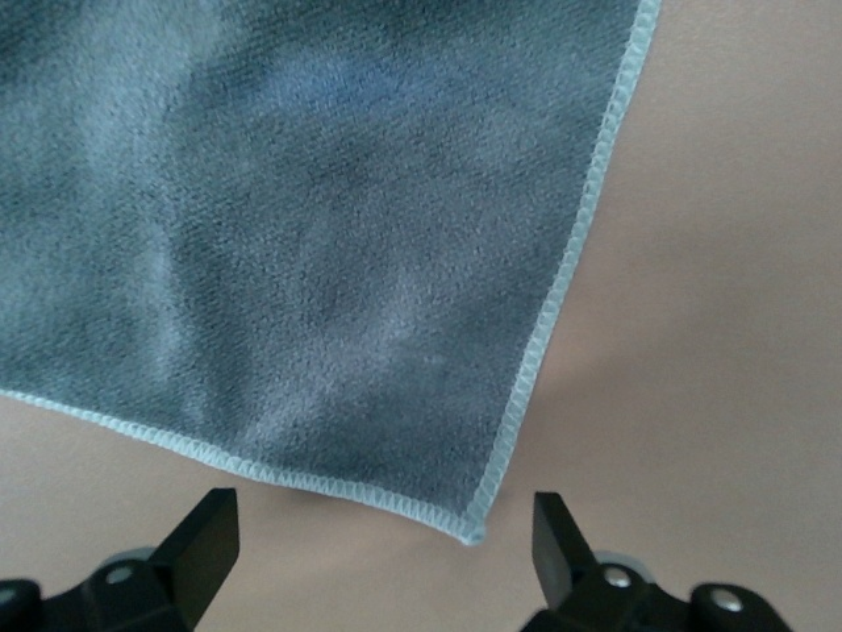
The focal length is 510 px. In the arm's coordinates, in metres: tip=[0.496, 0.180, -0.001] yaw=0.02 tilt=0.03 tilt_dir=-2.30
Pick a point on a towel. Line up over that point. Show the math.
Towel: at (329, 237)
Where the gripper would land: (390, 501)
Error right in the image ≈ -0.016 m
Error up in the image ≈ 0.084 m
Image right, in the arm's axes = (cos(yaw), sin(yaw)) = (cos(0.02), sin(0.02)) = (1.000, 0.020)
Image up, in the arm's axes = (-sin(yaw), cos(yaw)) = (-0.020, 1.000)
Move = error right × image right + error up × image up = -0.016 × (1.000, 0.020) + 0.084 × (-0.020, 1.000) = (-0.018, 0.084) m
New position = tip + move = (0.496, 0.180) + (-0.018, 0.084) = (0.478, 0.264) m
Distance to move = √((-0.018)² + 0.084²) = 0.086 m
Lined up before moving (within 0.02 m)? 0.086 ≥ 0.02, so no
